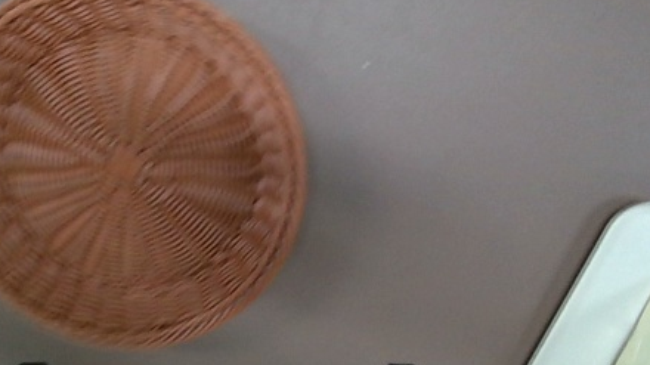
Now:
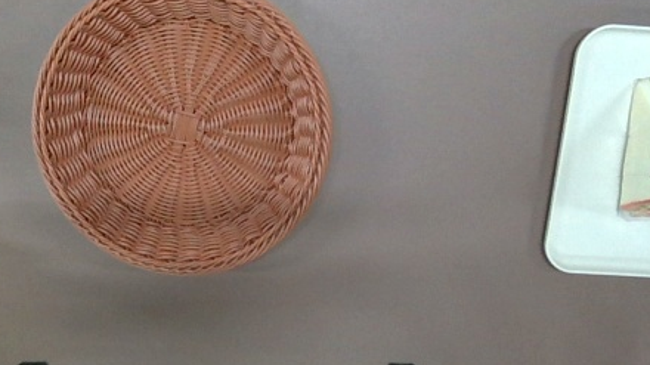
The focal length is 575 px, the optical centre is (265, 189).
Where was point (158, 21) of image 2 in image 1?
[130, 29]
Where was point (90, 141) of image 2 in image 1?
[5, 145]
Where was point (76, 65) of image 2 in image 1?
[9, 52]
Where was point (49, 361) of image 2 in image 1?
out of view
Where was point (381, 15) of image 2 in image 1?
[401, 106]
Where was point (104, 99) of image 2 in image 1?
[35, 101]
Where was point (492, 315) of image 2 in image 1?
out of view
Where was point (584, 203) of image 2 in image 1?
out of view
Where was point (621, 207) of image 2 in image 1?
out of view
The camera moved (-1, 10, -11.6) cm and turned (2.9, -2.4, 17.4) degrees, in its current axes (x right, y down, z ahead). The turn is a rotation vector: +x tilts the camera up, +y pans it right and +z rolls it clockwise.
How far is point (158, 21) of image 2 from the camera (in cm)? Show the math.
Match in image 1: (130, 29)
Lens distortion: small
Corrected for the turn = (130, 29) rotated by (-2.9, 2.4, -17.4) degrees = (120, 104)
Parallax in y = 104 − 21 = 83 px
Pixels from centre = 104 − 189 = -85 px
Depth = (focal length × move down − pixels from centre × move ahead) ÷ parallax = (575 × 10 − (-85) × (-11.6)) ÷ 83 = (5750 − 986) ÷ 83 = 4764 ÷ 83 = 57.4 cm
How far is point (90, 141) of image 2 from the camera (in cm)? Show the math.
Match in image 1: (5, 145)
Lens distortion: small
Corrected for the turn = (5, 145) rotated by (-2.9, 2.4, -17.4) degrees = (36, 249)
Parallax in y = 249 − 141 = 108 px
Pixels from centre = 249 − 189 = 60 px
Depth = (focal length × move down − pixels from centre × move ahead) ÷ parallax = (575 × 10 − 60 × (-11.6)) ÷ 108 = (5750 − (-696)) ÷ 108 = 6446 ÷ 108 = 59.7 cm
